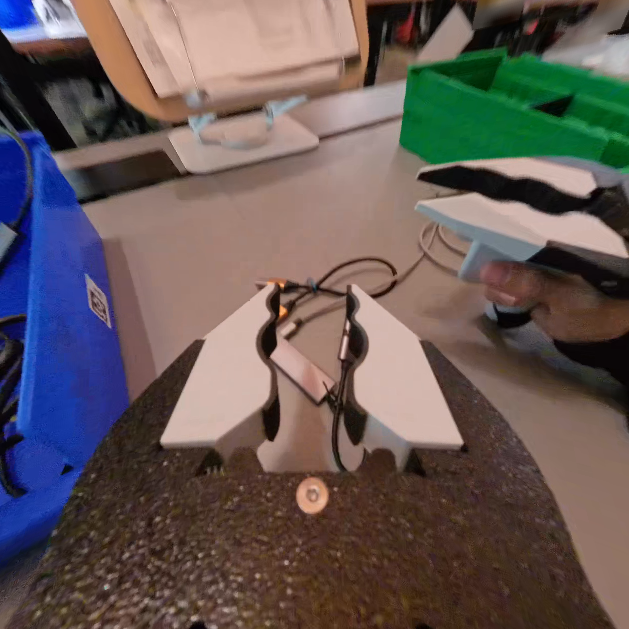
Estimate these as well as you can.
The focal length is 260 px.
Prompt: For the log: distance between point 1,441 and point 266,56? [inches] A rough figure will do.
Response: 17

Prompt: Judging from the image, how far is point 622,165 from point 130,286? [inches] A rough figure will do.
Response: 25

Prompt: Seen from the camera, which is farther off, point 406,75 or point 541,436?
Response: point 406,75

